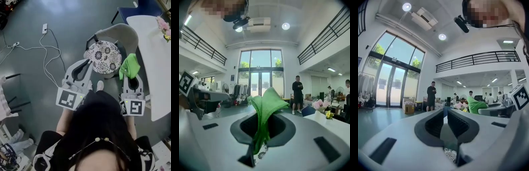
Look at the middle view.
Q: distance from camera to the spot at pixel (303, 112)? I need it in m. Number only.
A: 0.89
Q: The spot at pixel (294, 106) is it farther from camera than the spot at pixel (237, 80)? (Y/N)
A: N
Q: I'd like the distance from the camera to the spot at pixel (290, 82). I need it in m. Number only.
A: 3.09
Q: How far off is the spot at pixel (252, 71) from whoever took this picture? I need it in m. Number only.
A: 3.41
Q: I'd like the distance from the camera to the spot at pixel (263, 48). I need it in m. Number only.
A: 3.44
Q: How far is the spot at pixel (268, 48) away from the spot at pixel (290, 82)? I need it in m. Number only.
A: 3.09
